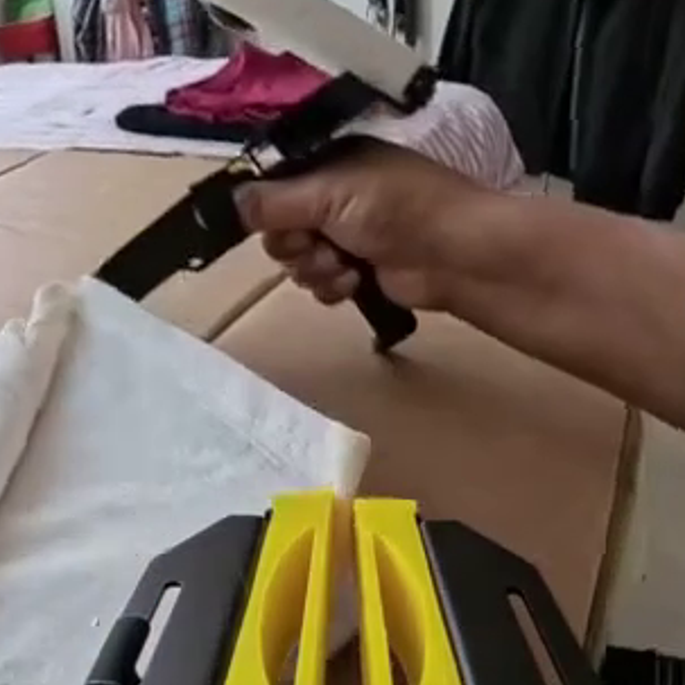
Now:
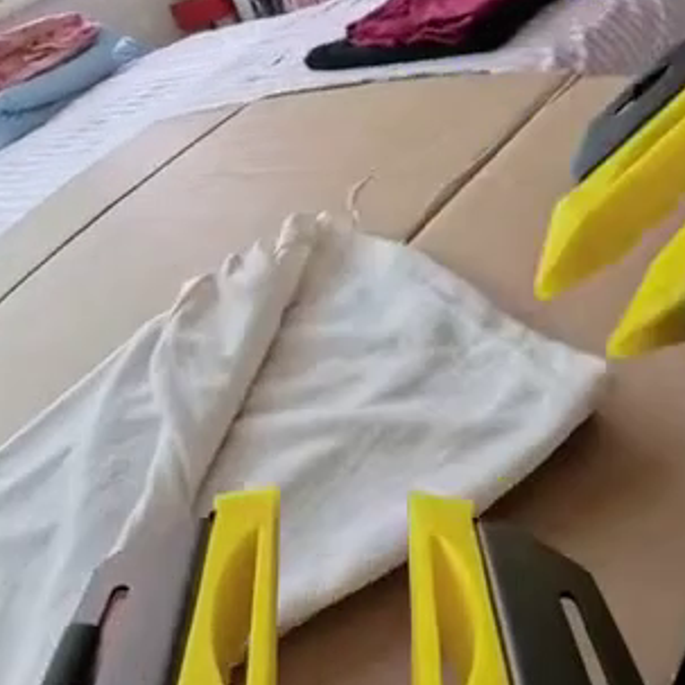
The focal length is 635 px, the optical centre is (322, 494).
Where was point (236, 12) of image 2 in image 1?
[57, 51]
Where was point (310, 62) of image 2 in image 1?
[122, 120]
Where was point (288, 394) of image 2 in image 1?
[35, 532]
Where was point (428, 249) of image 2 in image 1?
[229, 352]
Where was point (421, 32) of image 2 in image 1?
[242, 113]
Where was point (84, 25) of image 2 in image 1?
out of view
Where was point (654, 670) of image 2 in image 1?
out of view
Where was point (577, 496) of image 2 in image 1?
out of view
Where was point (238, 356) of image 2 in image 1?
out of view
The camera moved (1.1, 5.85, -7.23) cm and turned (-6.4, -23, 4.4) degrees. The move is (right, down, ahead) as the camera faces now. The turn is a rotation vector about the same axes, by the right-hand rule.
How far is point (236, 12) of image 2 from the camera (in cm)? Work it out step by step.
Same point in image 1: (57, 51)
Lens distortion: too large to triangulate
Depth ≈ 257.5 cm
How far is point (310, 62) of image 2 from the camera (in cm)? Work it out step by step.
Same point in image 1: (122, 120)
Lens distortion: too large to triangulate
Depth ≈ 102.5 cm
